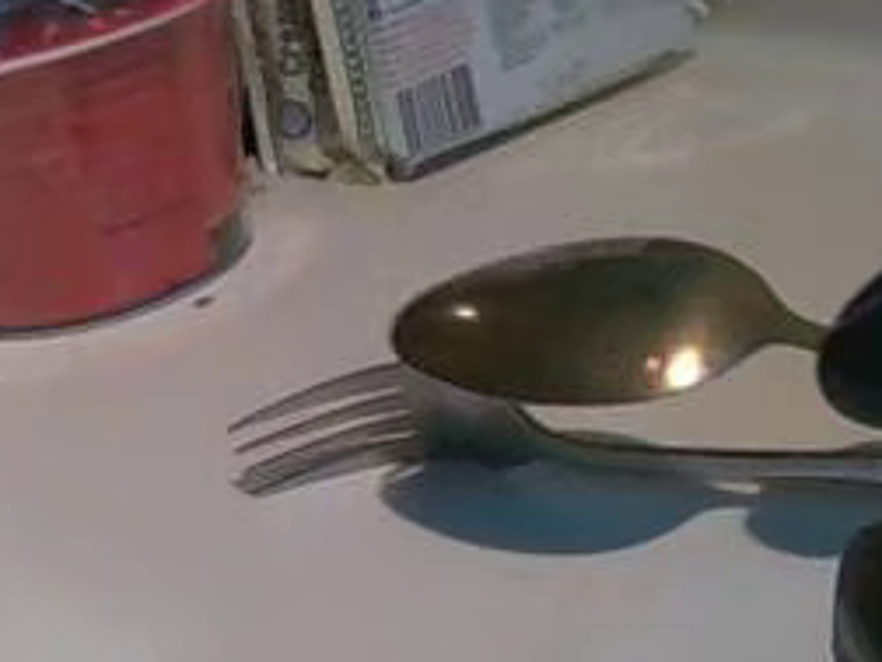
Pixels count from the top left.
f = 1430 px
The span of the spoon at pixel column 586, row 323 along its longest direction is 6.8 centimetres.
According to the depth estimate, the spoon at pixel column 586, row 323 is 23.4 centimetres from the camera.
